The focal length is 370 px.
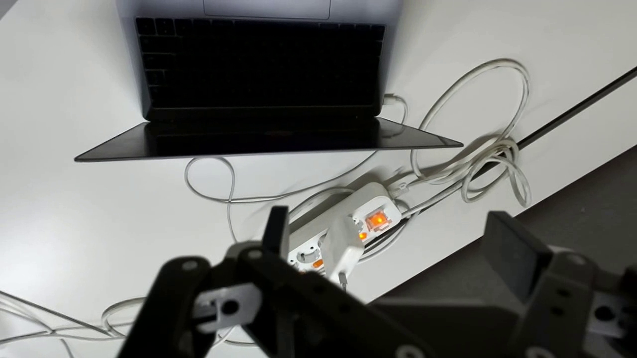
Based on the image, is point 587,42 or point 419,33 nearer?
point 419,33

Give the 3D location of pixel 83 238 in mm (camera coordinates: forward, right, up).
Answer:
(535, -346, -84)

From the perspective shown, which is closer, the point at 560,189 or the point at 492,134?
the point at 492,134

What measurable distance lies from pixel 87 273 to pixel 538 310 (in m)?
0.654

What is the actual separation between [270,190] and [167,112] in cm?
18.4

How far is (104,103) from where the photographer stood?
0.429 m

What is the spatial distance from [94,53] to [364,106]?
1.052 feet

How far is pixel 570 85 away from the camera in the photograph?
0.548 m

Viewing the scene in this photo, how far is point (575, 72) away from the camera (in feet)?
1.760

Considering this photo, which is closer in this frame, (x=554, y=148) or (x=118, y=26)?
(x=118, y=26)

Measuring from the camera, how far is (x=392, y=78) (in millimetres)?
482

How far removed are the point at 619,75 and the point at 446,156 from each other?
28.1 cm

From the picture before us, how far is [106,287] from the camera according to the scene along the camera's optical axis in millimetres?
600

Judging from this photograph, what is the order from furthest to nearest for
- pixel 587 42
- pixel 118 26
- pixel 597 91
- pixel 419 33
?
pixel 597 91
pixel 587 42
pixel 419 33
pixel 118 26

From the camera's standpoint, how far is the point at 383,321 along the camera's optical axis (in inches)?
3.06

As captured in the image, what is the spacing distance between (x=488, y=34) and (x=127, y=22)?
430 mm

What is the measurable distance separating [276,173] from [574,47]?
455mm

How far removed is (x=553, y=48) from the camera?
1.657 feet

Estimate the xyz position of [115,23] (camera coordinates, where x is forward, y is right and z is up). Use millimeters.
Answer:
(384, -216, 166)

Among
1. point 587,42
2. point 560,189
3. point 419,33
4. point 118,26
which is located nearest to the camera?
point 118,26

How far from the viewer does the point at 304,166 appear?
54.0cm

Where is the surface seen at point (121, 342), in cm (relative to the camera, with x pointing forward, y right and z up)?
(68.5, -37.3, -30.3)

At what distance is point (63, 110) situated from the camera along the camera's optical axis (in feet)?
1.392
